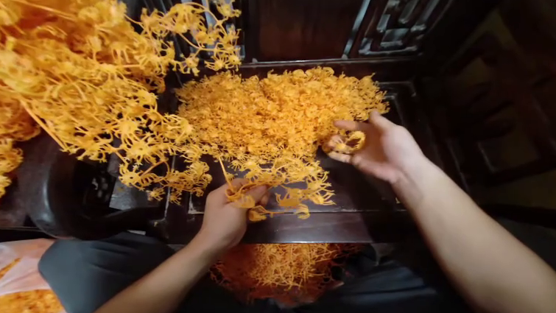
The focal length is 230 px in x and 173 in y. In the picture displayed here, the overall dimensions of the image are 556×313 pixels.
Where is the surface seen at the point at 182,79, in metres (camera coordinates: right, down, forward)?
(-0.225, -0.227, 0.577)

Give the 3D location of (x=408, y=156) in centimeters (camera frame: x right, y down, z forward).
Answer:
(16.3, 0.5, 32.3)

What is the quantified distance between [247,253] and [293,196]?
35.2cm

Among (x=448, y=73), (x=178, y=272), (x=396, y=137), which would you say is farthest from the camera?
(x=448, y=73)

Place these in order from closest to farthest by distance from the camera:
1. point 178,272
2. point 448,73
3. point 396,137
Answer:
1. point 178,272
2. point 396,137
3. point 448,73

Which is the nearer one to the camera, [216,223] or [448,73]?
[216,223]

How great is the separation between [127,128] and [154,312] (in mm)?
269

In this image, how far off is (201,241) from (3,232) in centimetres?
58.1

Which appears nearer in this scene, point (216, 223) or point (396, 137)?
point (216, 223)

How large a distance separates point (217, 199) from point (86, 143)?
15.2 cm

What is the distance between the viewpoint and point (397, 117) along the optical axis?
604mm

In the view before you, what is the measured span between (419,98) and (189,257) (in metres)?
0.635

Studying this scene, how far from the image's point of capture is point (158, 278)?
0.223 metres

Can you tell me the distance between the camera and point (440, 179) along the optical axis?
0.994 feet

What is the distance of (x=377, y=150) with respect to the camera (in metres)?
0.356

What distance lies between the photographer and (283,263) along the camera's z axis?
502mm

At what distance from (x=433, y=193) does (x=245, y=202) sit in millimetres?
227

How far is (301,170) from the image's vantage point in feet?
1.016

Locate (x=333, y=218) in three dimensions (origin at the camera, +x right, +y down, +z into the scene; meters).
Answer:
(0.103, 0.154, 0.421)

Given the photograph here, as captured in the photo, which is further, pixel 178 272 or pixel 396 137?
pixel 396 137

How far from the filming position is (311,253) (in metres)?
0.524

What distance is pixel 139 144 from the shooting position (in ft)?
0.611

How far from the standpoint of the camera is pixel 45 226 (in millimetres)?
183
